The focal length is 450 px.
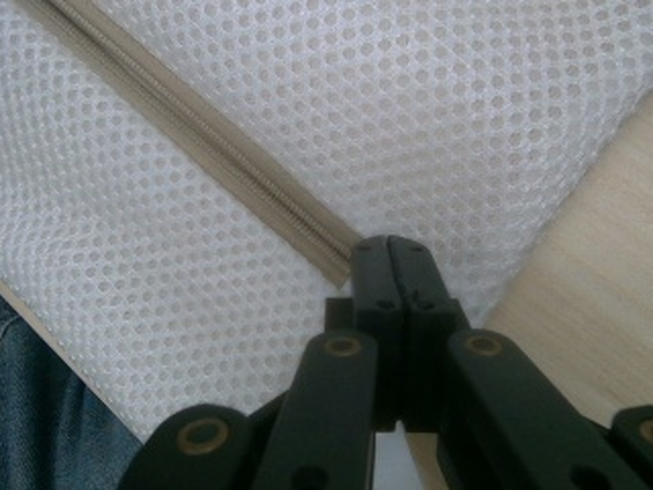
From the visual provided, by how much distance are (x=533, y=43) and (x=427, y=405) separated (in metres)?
0.083

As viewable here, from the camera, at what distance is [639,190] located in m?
0.099

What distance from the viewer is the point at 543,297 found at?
0.105 meters

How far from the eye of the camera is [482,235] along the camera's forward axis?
10.6 cm

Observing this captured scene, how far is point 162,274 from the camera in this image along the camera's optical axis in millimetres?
124

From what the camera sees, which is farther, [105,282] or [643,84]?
[105,282]

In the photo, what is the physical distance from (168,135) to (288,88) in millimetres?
36

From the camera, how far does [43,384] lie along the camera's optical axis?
0.210m

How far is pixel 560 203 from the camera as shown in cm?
10.2

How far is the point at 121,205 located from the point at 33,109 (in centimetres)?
3.9

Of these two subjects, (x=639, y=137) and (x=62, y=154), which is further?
(x=62, y=154)

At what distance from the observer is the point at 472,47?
102 millimetres

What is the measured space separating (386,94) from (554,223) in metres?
0.051

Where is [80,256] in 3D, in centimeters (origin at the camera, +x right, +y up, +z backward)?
(-7.0, -0.3, -12.9)

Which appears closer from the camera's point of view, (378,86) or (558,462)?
(558,462)

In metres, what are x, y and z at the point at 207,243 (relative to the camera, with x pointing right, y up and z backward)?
(-0.032, 0.000, -0.120)

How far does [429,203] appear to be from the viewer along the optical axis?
10.5 centimetres
